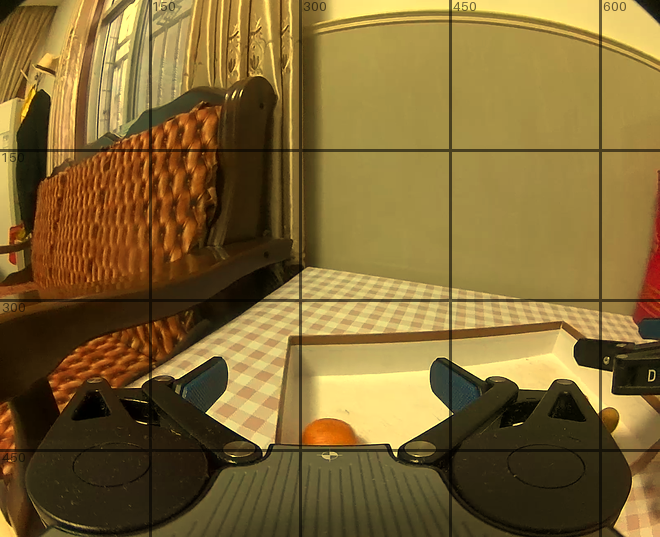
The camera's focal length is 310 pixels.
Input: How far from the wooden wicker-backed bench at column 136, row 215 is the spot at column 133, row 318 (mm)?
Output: 400
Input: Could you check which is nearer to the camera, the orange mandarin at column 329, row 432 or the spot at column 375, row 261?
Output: orange mandarin at column 329, row 432
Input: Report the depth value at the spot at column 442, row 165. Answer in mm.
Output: 516
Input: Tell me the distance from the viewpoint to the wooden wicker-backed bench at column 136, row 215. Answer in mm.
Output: 579
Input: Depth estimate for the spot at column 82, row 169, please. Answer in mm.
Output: 758
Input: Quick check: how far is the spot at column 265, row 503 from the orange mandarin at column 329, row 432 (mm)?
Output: 154
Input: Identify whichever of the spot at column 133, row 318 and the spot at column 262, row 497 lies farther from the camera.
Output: spot at column 133, row 318
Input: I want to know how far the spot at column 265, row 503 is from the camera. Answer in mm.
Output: 44
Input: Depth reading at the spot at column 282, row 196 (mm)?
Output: 617
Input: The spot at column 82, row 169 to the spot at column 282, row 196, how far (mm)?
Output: 805
